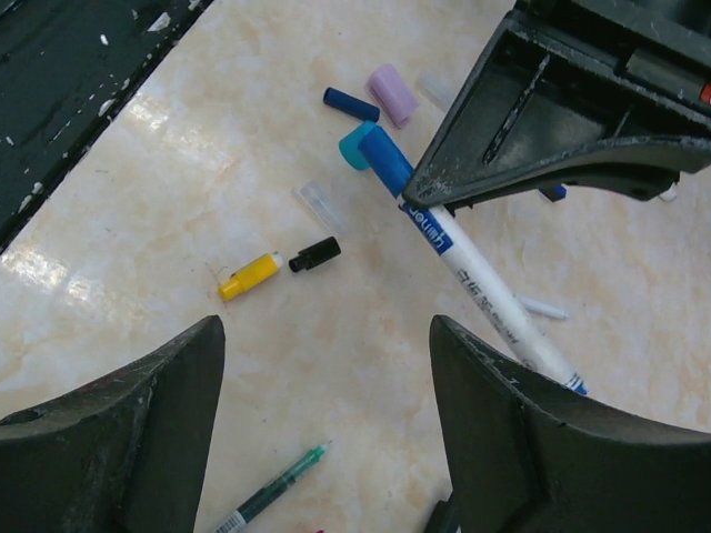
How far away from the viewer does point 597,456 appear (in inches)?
2.23

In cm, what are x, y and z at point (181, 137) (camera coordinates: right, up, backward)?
(-10.1, 7.5, -27.6)

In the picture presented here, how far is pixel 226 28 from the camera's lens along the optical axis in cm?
30.5

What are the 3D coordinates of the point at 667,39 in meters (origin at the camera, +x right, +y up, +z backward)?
(0.116, 0.084, -0.181)

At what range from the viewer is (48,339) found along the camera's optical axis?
0.727 feet

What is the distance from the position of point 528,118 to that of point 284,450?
214 mm

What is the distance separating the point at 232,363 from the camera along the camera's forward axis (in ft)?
0.876

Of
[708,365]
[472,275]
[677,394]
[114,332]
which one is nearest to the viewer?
[472,275]

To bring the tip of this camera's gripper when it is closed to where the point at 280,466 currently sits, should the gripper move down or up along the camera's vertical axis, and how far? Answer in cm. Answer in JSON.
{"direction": "down", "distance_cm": 9.2}

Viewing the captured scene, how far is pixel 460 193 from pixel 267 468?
0.598 feet

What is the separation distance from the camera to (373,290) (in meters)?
0.328

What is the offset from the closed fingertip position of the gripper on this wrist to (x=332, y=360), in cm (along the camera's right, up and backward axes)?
(-0.5, -3.7, -15.3)

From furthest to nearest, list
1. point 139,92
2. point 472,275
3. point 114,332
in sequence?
1. point 139,92
2. point 114,332
3. point 472,275

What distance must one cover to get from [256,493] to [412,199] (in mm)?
181

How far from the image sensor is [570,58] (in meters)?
0.192

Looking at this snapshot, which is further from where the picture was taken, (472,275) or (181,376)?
(472,275)

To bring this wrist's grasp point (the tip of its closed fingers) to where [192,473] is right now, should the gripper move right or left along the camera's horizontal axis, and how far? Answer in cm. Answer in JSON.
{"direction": "left", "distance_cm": 3.0}

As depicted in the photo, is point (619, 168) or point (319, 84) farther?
point (319, 84)

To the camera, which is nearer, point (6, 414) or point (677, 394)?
point (6, 414)

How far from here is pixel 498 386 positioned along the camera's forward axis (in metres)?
0.095

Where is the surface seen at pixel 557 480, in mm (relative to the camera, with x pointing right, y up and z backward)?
(27, -29, -66)

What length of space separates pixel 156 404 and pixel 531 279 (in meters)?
0.381

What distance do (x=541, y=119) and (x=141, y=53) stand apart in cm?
22.0

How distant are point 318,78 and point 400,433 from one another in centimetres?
25.0

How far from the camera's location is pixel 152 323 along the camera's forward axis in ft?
0.815

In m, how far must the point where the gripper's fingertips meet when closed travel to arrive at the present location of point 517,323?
0.091

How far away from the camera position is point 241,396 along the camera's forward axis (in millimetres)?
266
